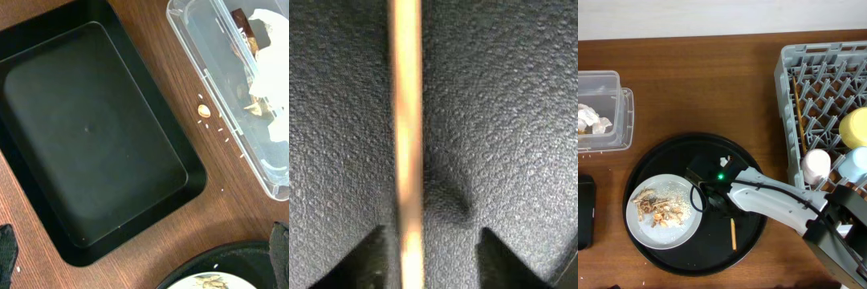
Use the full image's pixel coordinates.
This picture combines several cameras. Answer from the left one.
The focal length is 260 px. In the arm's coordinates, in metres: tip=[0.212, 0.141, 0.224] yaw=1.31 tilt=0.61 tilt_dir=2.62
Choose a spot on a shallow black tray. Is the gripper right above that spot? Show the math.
Shallow black tray: pixel (88, 128)
Going straight down, the gripper lands at: (110, 195)
Error right in the image ≈ -0.030 m
Error up in the image ≈ 0.084 m
Image right, in the arm's axes = (cos(yaw), sin(yaw)) = (cos(1.31), sin(1.31)) = (0.258, 0.966)
Image up, in the arm's axes = (-sin(yaw), cos(yaw)) = (-0.966, 0.258)
Move = error right * image right + error up * image up = -0.030 * (0.258, 0.966) + 0.084 * (-0.966, 0.258) = (-0.089, -0.007) m
Target = tip + move = (0.212, 0.141) + (-0.089, -0.007) = (0.123, 0.134) m
Length of the move = sqrt((-0.089)^2 + (-0.007)^2) = 0.089 m
Lined up (within 0.02 m)? 0.089 >= 0.02, so no
